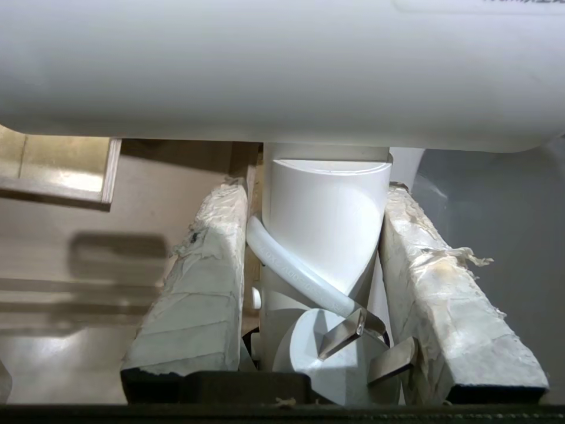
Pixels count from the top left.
What's the range from the camera to the drawer floor @ [18, 258]?
69.9 cm
What's the range from the camera to the spot at pixel [106, 344]?
98.8 cm
What's the range from the camera to the spot at pixel [63, 264]?
73.4 cm
